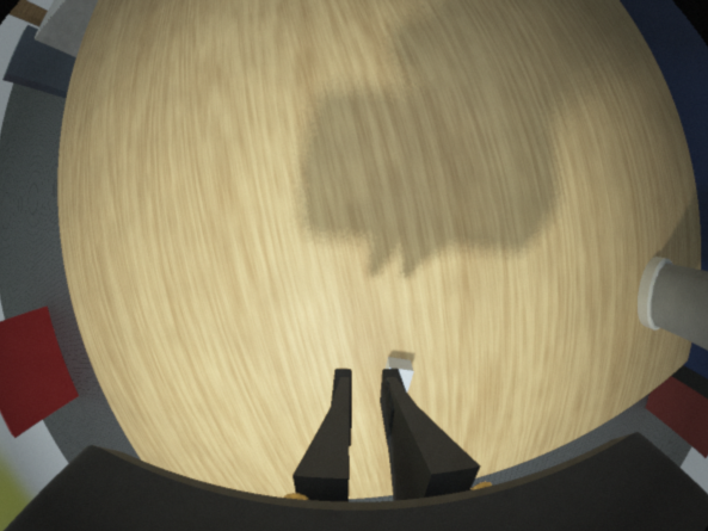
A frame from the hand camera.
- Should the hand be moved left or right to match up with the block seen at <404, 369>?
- right
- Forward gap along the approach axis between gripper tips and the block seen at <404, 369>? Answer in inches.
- around 3.1 inches
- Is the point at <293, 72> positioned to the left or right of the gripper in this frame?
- left
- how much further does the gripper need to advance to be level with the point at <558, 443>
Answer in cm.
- around 8.2 centimeters
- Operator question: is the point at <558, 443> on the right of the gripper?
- yes
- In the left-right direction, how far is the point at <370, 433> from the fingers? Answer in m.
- right: 0.013 meters
